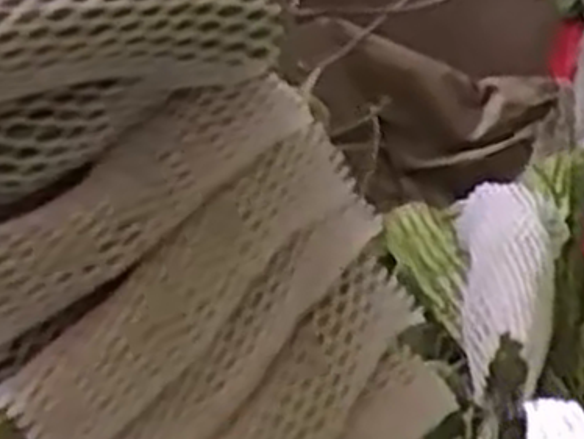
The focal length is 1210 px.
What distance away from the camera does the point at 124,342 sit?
0.555m

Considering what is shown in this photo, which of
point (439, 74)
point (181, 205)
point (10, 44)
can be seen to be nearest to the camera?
point (10, 44)

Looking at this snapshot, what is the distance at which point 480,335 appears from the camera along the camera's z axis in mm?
718

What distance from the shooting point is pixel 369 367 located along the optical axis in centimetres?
66.8

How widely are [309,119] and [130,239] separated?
0.132 m

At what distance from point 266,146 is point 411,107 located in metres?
0.378

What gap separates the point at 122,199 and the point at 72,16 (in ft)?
0.295

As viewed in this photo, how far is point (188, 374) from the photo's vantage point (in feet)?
1.888

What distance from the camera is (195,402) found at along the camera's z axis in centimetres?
57.9

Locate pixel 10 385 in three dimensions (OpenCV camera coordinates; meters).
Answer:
(-0.124, 0.073, 0.532)

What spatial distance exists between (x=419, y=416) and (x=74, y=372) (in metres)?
0.220

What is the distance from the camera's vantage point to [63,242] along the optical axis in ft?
1.807

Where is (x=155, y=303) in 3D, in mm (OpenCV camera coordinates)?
(-64, 40, 569)

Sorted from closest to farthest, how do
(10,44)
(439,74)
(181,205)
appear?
(10,44) → (181,205) → (439,74)

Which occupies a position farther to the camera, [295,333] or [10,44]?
[295,333]

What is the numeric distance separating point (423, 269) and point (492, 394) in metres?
0.186

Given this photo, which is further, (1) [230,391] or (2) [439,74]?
(2) [439,74]

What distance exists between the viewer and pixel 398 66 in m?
0.964

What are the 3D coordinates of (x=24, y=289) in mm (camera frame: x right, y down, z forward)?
(-120, 31, 541)

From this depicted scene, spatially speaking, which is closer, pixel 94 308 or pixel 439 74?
pixel 94 308

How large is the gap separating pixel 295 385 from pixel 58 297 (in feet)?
0.448

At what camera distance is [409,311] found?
683mm

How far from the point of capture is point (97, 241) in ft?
1.828
